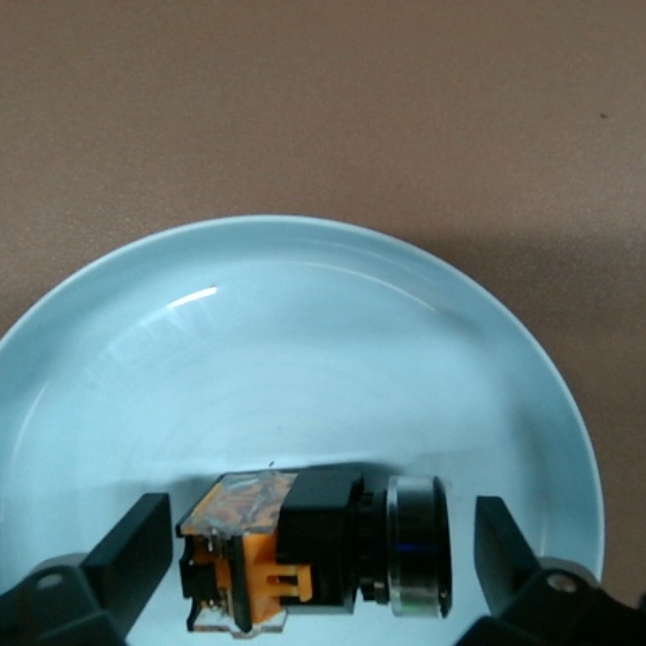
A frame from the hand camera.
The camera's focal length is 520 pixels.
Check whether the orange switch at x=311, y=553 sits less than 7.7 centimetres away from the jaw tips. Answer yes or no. Yes.
